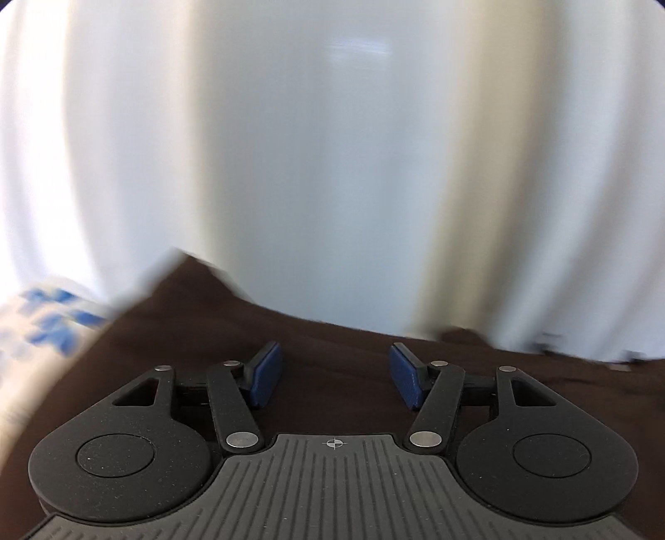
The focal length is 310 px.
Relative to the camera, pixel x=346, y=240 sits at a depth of 23.8 centimetres.
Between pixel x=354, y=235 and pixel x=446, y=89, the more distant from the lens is pixel x=354, y=235.
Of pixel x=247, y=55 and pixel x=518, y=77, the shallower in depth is pixel x=518, y=77.
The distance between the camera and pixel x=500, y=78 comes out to 15.9 centimetres.
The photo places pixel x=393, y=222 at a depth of 22.5 centimetres.
